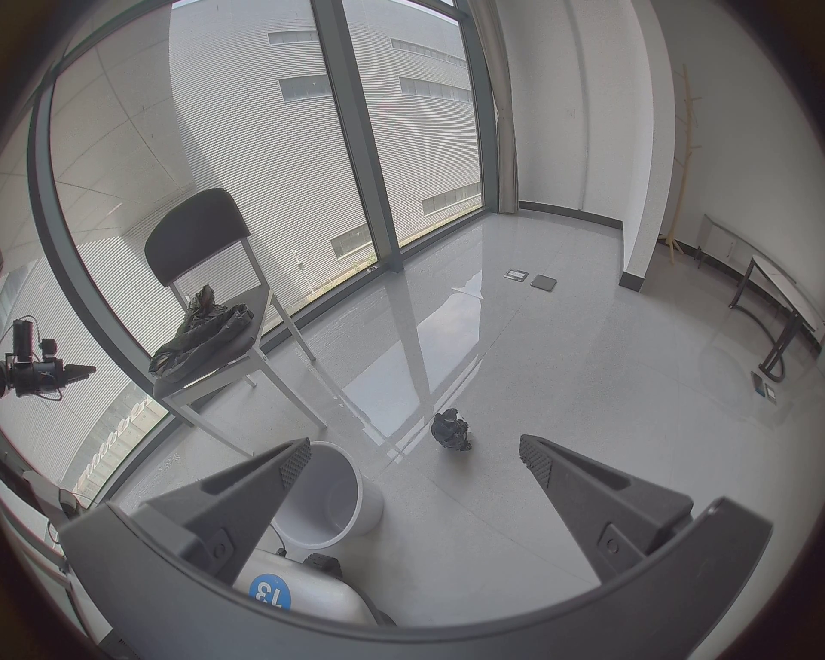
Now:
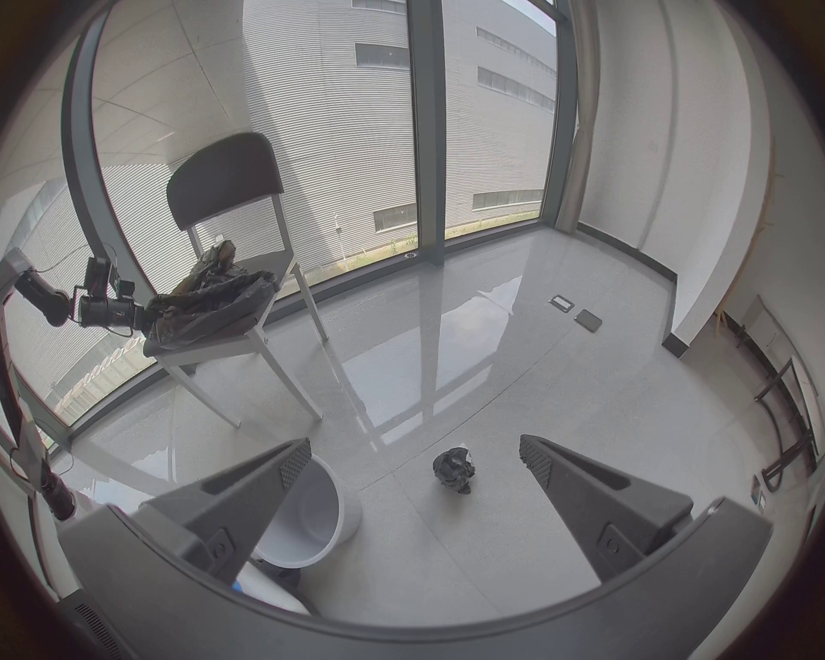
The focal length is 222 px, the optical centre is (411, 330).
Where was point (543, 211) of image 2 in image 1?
[485, 199]
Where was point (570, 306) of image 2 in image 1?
[524, 275]
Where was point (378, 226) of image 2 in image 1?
[338, 252]
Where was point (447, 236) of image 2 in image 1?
[402, 244]
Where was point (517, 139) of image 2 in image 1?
[445, 141]
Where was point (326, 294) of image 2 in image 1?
[305, 320]
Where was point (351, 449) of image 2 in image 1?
[359, 444]
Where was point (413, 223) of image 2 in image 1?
[369, 242]
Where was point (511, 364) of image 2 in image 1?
[483, 336]
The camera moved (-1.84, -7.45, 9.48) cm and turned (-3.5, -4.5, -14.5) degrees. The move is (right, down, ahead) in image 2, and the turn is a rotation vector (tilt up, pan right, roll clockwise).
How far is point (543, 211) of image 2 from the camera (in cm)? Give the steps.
Match in image 1: (485, 199)
Lens distortion: too large to triangulate
Depth by eye ≈ 186.3 cm
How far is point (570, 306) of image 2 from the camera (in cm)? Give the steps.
Match in image 1: (524, 275)
Lens distortion: too large to triangulate
Depth by eye ≈ 102.7 cm
